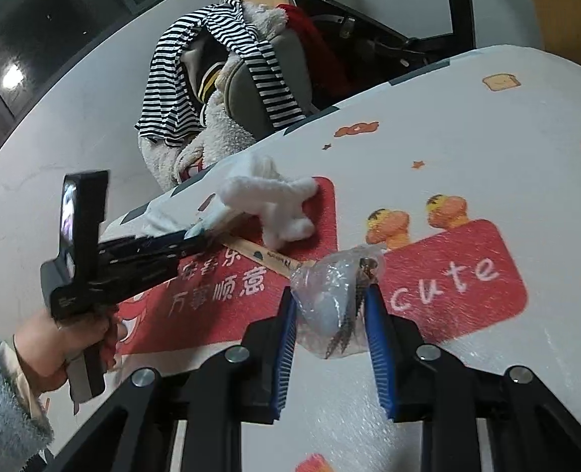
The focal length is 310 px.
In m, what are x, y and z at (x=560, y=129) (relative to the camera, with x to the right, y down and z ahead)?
(0.231, -0.091, 0.180)

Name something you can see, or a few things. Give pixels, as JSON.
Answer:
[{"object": "small clear plastic packet", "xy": [330, 300]}]

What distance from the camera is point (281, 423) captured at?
0.17 metres

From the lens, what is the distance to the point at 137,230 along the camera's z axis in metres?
0.56

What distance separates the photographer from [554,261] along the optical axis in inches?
5.22

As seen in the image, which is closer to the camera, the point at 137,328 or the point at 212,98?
the point at 137,328

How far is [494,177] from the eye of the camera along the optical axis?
19.7 centimetres

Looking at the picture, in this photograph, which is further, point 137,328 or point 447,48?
point 447,48

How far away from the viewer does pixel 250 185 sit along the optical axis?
23.5cm

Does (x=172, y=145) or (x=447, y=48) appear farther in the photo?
(x=172, y=145)

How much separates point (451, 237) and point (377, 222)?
2.54 inches

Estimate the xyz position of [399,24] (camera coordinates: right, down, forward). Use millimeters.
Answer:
(400, -821, 945)

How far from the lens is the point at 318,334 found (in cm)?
11.9

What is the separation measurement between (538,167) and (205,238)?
1.075ft

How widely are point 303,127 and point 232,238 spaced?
21.2 centimetres

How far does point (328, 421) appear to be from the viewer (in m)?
0.16

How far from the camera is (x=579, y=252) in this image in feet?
0.41
